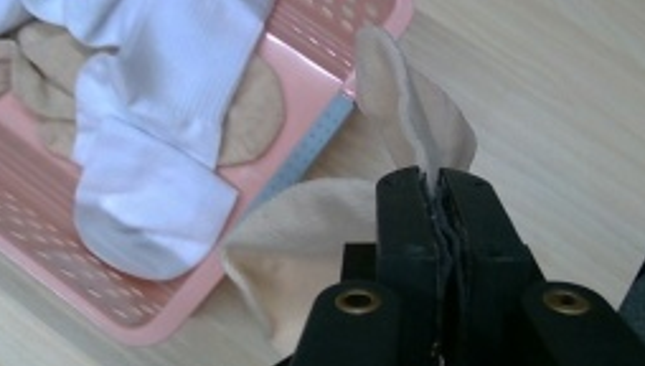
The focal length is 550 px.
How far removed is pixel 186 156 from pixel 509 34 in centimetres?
22.0

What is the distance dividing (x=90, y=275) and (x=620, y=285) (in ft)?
0.964

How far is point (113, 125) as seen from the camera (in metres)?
0.320

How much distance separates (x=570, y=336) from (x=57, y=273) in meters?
0.239

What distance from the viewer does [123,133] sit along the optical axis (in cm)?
32.0

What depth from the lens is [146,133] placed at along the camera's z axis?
32.5 centimetres

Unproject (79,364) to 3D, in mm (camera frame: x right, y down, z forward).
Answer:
(-133, 100, 320)

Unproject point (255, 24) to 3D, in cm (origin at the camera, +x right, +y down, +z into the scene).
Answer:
(-4.1, -9.9, 35.1)

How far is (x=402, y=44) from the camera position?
356 millimetres

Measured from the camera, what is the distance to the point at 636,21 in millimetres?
354

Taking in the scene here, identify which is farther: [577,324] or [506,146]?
[506,146]

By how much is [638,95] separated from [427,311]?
0.334m

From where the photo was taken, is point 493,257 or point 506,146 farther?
point 506,146

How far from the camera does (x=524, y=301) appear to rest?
0.069 m

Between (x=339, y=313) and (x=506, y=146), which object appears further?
(x=506, y=146)

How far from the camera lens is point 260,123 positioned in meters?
0.340

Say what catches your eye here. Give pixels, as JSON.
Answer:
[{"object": "soft beige cloth sock", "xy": [305, 245]}]

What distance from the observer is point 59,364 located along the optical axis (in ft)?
1.052
